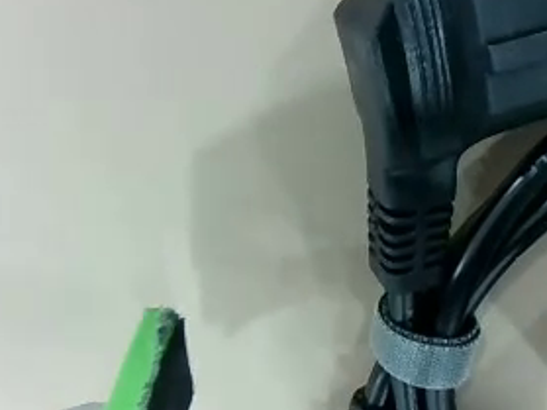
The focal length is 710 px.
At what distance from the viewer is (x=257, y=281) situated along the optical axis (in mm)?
155

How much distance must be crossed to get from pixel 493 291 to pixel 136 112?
0.277 feet

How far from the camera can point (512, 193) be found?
4.90 inches

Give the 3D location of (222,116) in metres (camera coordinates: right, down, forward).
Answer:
(-0.011, -0.018, 0.145)

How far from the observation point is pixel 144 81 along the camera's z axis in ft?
0.481

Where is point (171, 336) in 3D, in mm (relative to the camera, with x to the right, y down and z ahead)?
(-20, 25, 135)

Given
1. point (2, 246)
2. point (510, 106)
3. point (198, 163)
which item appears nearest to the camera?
point (510, 106)

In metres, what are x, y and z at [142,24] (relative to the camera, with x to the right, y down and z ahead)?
(-0.028, -0.037, 0.143)

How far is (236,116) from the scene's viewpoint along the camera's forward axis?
144mm

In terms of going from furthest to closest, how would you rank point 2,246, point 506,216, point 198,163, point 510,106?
point 2,246, point 198,163, point 506,216, point 510,106

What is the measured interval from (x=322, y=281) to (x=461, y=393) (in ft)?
0.134

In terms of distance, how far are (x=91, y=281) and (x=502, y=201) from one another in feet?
0.318

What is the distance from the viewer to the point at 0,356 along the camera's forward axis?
7.20 inches

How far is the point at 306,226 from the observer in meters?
0.148

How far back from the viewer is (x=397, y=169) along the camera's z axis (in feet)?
0.370

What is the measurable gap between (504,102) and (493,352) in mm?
67

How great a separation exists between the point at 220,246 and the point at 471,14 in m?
0.079

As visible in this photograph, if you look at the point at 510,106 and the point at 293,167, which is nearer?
the point at 510,106

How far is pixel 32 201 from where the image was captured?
0.163 m

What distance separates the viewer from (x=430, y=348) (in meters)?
0.129

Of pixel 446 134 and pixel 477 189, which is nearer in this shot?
pixel 446 134

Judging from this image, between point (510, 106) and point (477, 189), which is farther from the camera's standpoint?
point (477, 189)
